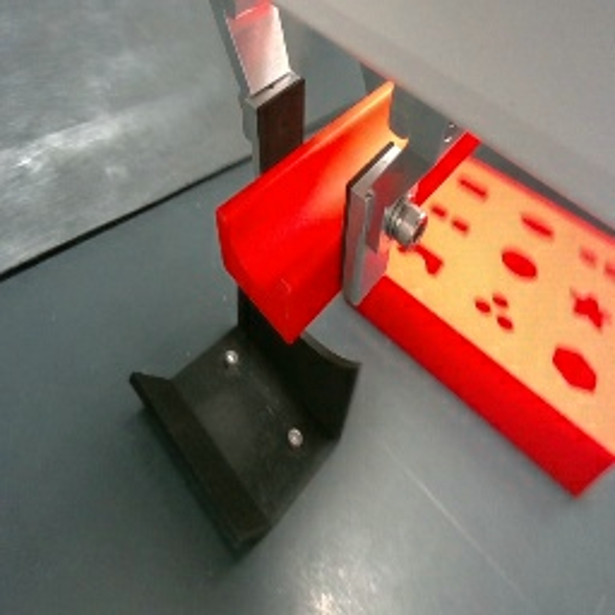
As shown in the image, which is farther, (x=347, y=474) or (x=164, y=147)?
(x=164, y=147)

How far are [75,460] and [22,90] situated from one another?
0.914 ft

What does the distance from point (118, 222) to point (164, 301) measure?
10.8 cm

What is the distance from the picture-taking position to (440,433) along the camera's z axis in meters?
0.311

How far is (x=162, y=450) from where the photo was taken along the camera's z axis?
27.5 cm

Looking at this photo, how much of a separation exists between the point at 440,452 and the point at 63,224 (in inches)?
15.09

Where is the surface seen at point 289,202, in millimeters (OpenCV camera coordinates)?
(-4, -29, 141)

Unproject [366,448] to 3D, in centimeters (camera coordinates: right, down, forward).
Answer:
(5.2, 8.4, 29.6)

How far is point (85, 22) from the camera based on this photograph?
1.296 feet

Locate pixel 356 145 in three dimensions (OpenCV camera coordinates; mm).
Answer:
(24, -53, 162)

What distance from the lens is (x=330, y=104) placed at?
0.590m

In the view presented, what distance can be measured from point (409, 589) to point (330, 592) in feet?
0.174

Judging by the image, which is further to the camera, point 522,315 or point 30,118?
point 30,118

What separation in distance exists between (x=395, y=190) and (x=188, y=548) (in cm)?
21.8

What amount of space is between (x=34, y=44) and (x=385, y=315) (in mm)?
397

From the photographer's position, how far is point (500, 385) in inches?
11.77

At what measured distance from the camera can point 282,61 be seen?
0.146 meters

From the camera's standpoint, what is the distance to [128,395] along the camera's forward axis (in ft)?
0.971

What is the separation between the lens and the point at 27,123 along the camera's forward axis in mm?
358

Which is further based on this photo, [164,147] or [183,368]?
[164,147]

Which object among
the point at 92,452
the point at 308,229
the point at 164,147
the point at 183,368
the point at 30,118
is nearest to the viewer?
the point at 308,229

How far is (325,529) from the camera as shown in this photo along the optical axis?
0.259 m

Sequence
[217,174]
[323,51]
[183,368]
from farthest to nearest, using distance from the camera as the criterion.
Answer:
[323,51], [217,174], [183,368]
